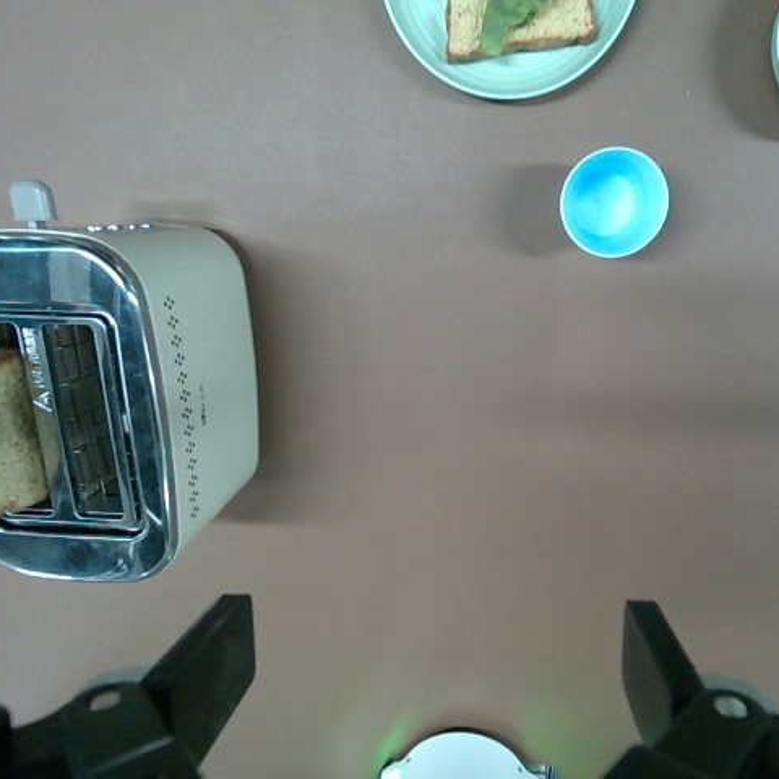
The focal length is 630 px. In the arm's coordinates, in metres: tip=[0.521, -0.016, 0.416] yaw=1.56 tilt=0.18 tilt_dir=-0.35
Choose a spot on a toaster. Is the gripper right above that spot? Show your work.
Toaster: pixel (125, 317)
Where the gripper would land: (494, 348)
Error right in the image ~ -0.227 m
Error up in the image ~ 0.056 m
Image right, in the arm's axes = (cos(yaw), sin(yaw)) = (cos(1.56), sin(1.56)) = (0.011, 1.000)
Image up, in the arm's axes = (-sin(yaw), cos(yaw)) = (-1.000, 0.011)
Move = error right * image right + error up * image up = -0.227 * (0.011, 1.000) + 0.056 * (-1.000, 0.011) = (-0.058, -0.226) m
Target = tip + move = (0.521, -0.016) + (-0.058, -0.226) = (0.463, -0.242) m
Length of the move = sqrt((-0.058)**2 + (-0.226)**2) = 0.233 m
Lined up (within 0.02 m)? 0.233 >= 0.02, so no
